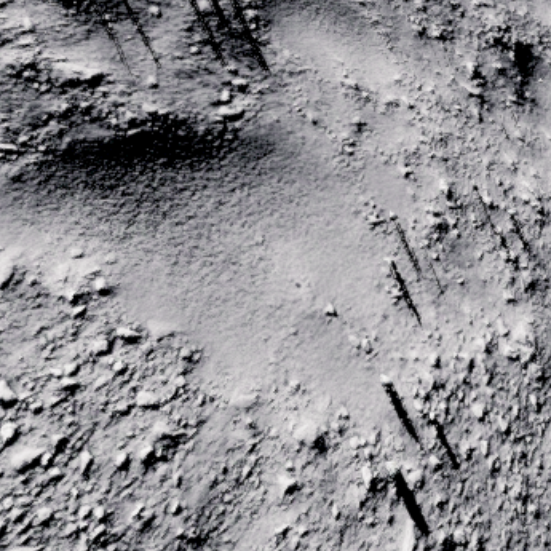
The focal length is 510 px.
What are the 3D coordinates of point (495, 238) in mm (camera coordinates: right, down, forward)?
(1246, -214, 2819)

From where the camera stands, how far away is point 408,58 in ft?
10.4

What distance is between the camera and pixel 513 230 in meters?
2.93

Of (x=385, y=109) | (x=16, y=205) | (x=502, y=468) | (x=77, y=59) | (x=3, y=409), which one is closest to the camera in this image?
(x=3, y=409)

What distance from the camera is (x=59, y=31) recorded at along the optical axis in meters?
1.99

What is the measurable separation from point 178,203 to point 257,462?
0.96 metres

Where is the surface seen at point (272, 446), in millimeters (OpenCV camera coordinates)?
(-6, 561, 1751)

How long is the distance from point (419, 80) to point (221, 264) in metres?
2.01

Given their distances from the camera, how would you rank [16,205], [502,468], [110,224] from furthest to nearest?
[502,468]
[110,224]
[16,205]

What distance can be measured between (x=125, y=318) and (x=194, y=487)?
1.83 feet

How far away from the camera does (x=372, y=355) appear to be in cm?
209

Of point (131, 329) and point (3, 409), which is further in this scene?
point (131, 329)

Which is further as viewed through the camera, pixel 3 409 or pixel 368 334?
pixel 368 334

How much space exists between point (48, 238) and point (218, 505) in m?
0.98

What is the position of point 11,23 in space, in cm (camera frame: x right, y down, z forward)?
(-99, -96, 191)

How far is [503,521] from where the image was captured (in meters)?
2.08

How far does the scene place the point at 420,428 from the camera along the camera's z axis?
2.06 meters

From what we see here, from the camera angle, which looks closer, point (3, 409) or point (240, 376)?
point (3, 409)

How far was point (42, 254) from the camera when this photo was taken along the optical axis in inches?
64.6

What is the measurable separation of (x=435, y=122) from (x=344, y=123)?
0.75 m

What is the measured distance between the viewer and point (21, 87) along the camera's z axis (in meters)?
1.83

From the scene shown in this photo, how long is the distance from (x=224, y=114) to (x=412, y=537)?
1.82m

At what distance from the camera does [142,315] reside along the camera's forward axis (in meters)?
1.72
